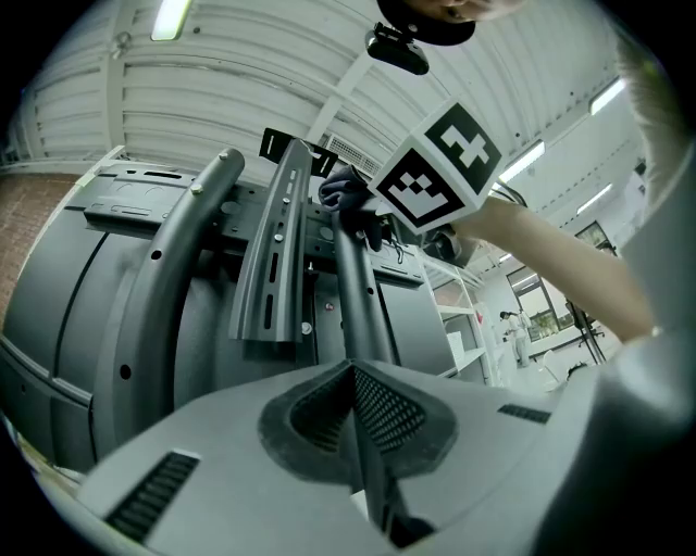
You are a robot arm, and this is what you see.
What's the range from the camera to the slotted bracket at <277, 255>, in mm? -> 205 mm
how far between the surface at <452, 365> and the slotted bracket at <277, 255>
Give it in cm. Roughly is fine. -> 54 cm
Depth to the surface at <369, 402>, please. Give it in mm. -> 86 mm
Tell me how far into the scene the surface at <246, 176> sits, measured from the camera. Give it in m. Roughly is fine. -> 1.38 m
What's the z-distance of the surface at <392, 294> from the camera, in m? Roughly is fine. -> 0.43 m
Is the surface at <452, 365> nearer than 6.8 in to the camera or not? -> No
